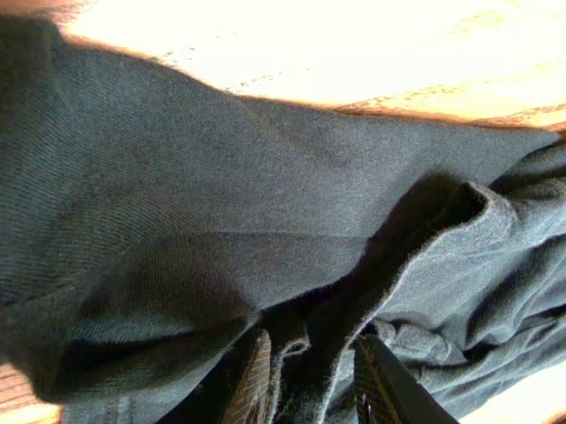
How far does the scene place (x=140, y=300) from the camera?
11.1 cm

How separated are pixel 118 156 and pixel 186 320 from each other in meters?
0.05

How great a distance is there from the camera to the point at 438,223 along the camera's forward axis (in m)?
0.15

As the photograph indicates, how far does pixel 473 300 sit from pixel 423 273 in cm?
6.6

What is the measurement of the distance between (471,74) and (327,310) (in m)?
0.10

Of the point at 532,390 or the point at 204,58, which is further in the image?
the point at 532,390

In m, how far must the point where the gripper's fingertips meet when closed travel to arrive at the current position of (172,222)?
0.05

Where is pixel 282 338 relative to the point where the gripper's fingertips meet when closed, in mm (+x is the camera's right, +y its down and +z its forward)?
(-7, 11, 40)

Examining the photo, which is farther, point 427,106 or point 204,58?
point 427,106

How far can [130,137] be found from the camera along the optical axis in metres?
0.09

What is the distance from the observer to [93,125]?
0.09 metres

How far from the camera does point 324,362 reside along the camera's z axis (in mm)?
145

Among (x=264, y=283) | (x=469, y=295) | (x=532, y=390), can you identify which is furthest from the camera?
(x=532, y=390)

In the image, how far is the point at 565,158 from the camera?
0.562 feet

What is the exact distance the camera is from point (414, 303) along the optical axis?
0.574 ft

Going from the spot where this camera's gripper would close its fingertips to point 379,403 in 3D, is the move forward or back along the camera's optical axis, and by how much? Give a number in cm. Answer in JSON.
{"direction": "back", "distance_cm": 2.3}

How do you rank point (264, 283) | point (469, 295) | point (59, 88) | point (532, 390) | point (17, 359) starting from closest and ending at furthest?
point (59, 88) < point (17, 359) < point (264, 283) < point (469, 295) < point (532, 390)

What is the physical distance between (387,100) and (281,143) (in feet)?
0.13

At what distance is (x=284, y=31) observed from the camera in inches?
3.55

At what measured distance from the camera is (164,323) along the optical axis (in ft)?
0.38

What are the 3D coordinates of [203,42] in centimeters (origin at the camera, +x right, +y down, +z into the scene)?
(-1.7, -3.7, 8.6)

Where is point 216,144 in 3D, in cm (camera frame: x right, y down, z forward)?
(-1.6, -1.7, 9.8)

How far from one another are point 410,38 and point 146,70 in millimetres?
71

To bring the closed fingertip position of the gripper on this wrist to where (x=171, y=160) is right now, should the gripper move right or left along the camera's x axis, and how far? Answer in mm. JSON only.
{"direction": "left", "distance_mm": 34}

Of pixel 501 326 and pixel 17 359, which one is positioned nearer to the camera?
pixel 17 359

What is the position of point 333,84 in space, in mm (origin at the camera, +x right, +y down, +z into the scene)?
(14, -36, 106)

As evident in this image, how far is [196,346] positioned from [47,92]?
0.08m
